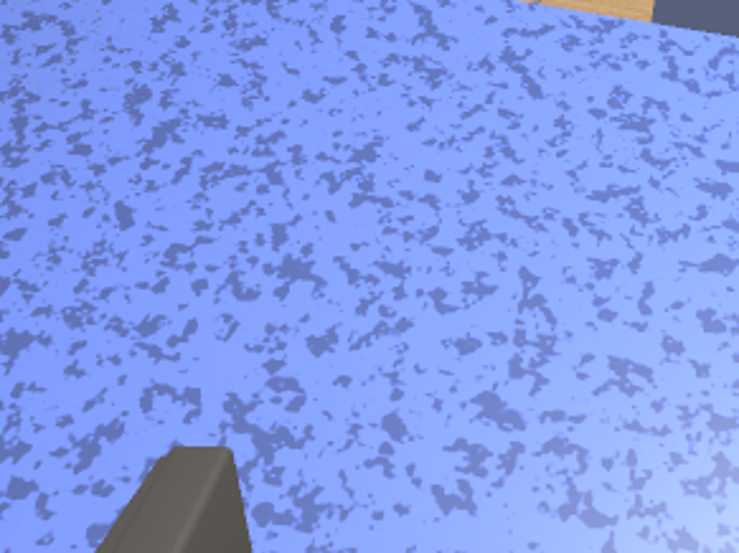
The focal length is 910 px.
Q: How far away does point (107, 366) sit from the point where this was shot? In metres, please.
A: 0.250
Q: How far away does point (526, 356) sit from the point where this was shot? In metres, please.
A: 0.235
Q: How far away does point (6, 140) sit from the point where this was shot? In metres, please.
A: 0.311
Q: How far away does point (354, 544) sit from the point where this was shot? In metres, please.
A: 0.210
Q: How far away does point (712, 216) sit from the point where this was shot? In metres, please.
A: 0.257
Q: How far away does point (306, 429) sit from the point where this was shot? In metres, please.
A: 0.230
